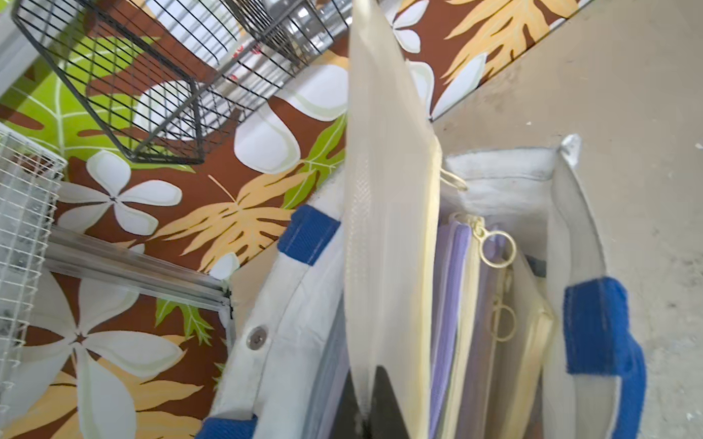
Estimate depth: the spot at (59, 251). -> 452 mm
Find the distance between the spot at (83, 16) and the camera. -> 279 mm
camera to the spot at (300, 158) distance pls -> 501 mm
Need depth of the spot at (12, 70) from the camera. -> 286 mm
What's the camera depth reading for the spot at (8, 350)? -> 236 mm
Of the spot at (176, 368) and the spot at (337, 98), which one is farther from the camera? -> the spot at (176, 368)
